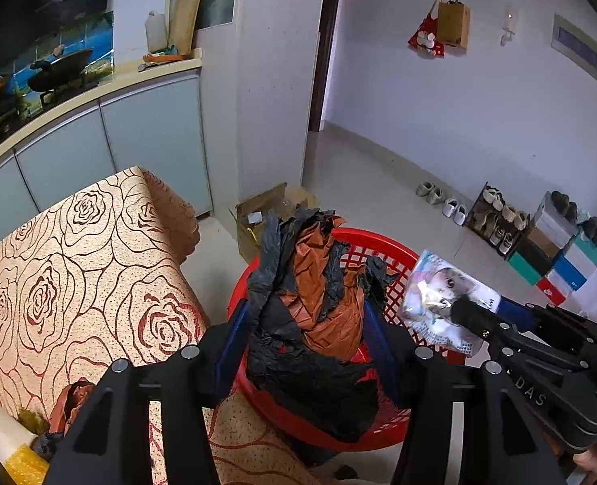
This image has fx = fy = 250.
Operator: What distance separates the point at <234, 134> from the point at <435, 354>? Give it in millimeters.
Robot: 821 millimeters.
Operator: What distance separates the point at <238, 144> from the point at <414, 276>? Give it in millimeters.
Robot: 745 millimeters.
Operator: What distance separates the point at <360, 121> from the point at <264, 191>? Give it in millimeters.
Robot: 1390 millimeters.
